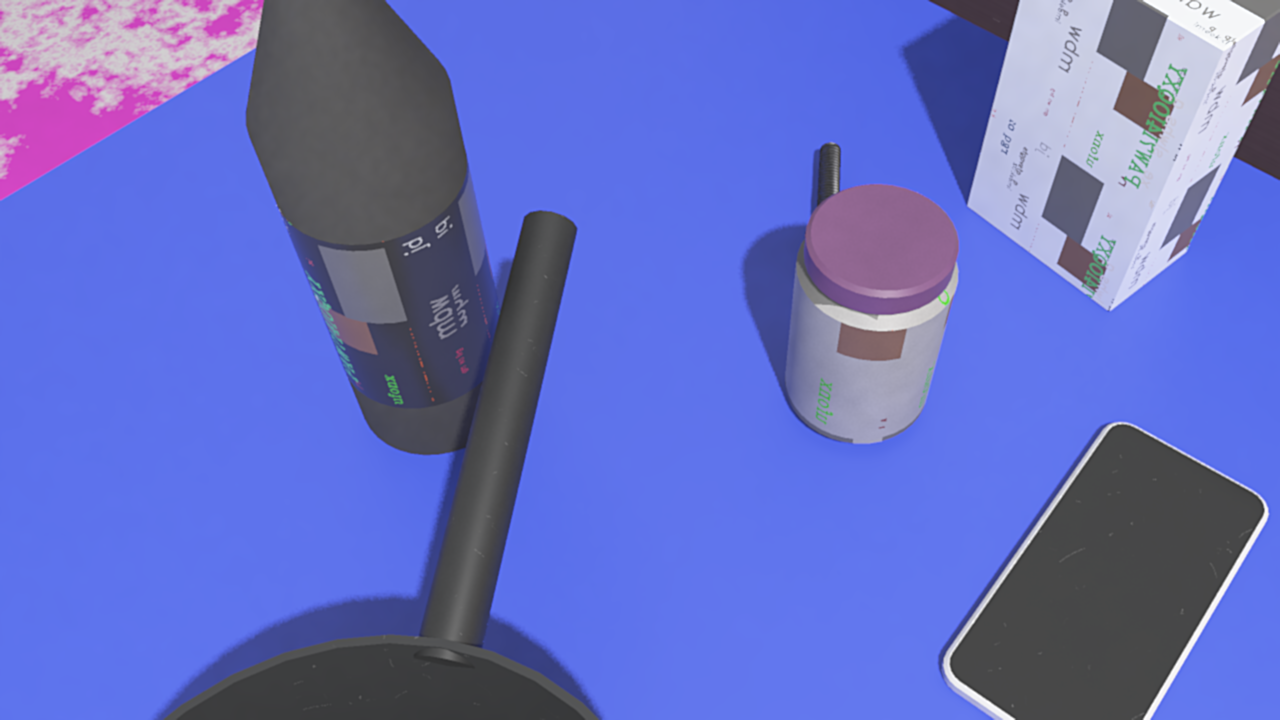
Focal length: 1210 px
[request] The jar less wide than 6.1 inches? (yes/no)
[reply] Yes.
[request] Based on this photo, what's the distance between the phone located at column 1107, row 586 and the jar located at column 869, row 311? [inches] Reply in plain English.
[reply] My estimate is 6.2 inches.
